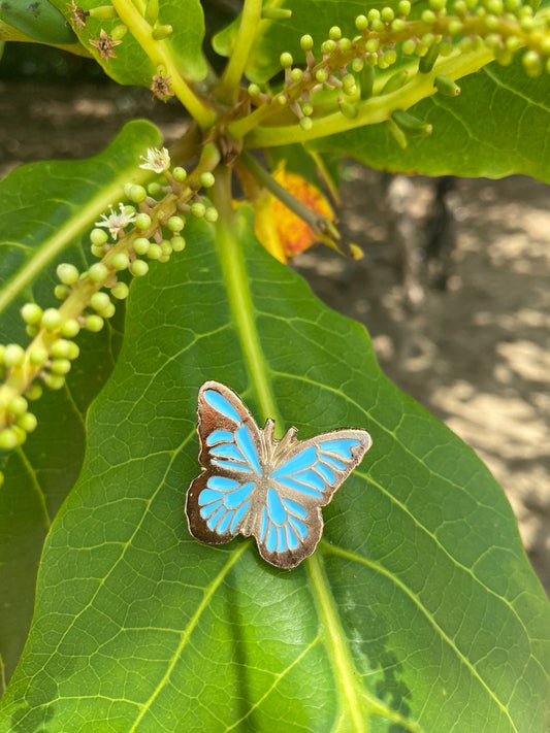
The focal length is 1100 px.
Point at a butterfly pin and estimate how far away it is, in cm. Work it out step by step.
Position in the image: (264, 478)
Opposite edges: (200, 447), (324, 505)
Size in pixels = √((324 - 200)² + (505 - 447)²) = 137 px
Physical size ≈ 2.2 cm
Depth = focal length · physical size / size in pixels = 1100 · 2.2 / 137 = 17.7 cm
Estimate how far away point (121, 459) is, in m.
0.193
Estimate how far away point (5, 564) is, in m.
0.210
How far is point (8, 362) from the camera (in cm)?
14.1
